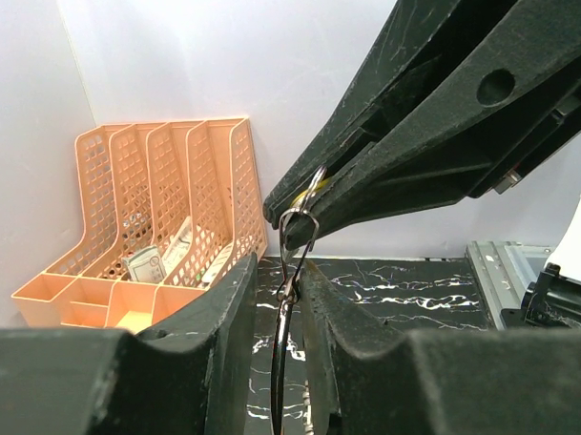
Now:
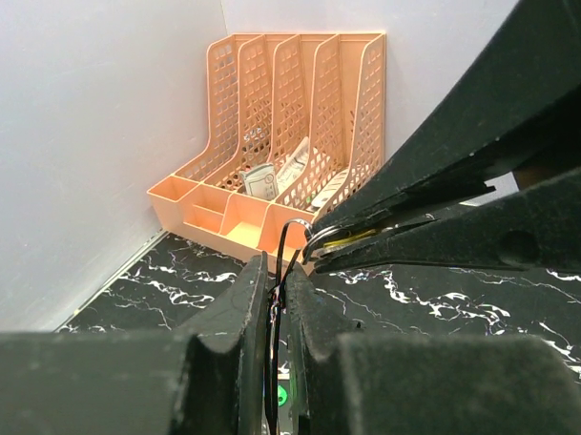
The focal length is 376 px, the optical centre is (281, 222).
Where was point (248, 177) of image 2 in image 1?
[132, 263]
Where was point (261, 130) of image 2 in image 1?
[141, 214]
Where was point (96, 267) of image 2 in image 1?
out of view
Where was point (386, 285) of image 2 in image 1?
[287, 347]
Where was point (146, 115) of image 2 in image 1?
[6, 212]
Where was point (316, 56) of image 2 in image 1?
[187, 141]
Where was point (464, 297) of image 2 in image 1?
hidden
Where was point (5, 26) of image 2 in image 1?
out of view
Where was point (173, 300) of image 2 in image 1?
hidden
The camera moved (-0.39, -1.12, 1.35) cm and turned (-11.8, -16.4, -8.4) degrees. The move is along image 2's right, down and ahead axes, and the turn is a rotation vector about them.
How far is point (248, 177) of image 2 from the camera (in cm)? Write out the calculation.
Same point in image 1: (132, 263)
Lens distortion: small
Corrected for the turn = (132, 263) rotated by (11.8, 16.4, 8.4) degrees = (248, 172)
Parallax in y = 172 − 177 = -5 px, too small to triangulate
Depth by eye ≈ 61.0 cm
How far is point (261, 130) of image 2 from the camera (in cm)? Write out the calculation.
Same point in image 1: (141, 214)
Lens distortion: small
Corrected for the turn = (141, 214) rotated by (11.8, 16.4, 8.4) degrees = (260, 125)
Parallax in y = 125 − 130 = -5 px, too small to triangulate
Depth by eye ≈ 78.0 cm
